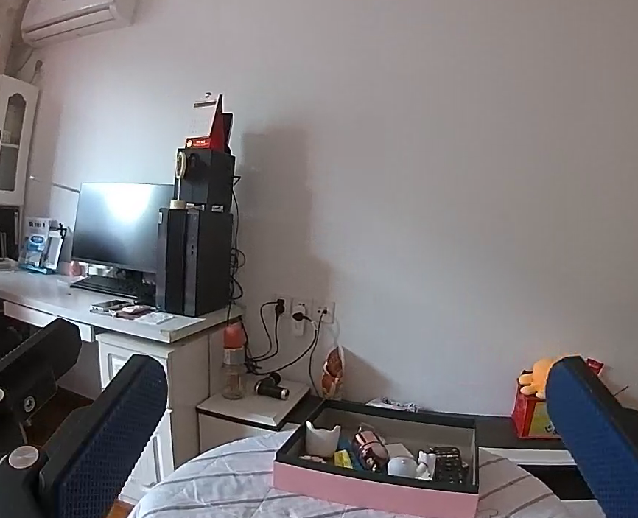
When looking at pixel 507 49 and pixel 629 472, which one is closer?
pixel 629 472

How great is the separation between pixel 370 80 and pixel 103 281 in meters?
1.405

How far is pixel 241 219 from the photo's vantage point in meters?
1.818

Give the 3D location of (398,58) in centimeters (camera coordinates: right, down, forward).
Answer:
(30.3, -78.4, 164.1)

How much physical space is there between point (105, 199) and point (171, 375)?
3.026 feet

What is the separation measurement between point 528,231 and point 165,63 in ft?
5.745

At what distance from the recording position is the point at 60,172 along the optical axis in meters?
2.108

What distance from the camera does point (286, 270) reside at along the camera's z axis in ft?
5.820

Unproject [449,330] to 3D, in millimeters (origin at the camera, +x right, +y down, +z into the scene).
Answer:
(479, 268, 1620)

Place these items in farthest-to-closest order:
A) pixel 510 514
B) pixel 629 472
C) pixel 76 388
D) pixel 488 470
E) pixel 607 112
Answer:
pixel 76 388
pixel 607 112
pixel 488 470
pixel 510 514
pixel 629 472

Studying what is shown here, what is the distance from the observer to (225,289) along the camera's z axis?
1.734 meters

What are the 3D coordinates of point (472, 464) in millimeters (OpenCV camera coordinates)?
(230, 321, 623)

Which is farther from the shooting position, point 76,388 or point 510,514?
point 76,388

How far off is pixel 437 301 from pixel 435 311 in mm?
37

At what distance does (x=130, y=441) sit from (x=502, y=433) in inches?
62.70

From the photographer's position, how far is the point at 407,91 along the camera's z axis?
1635 mm

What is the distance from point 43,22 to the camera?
1952 mm

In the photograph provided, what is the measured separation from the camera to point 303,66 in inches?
68.51

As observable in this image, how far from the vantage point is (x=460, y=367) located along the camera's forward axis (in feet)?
5.292

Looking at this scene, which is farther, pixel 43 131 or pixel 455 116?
pixel 43 131

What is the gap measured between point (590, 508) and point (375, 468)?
1073mm

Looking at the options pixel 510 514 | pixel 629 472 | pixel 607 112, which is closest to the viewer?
pixel 629 472

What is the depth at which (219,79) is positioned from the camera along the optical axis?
6.039ft
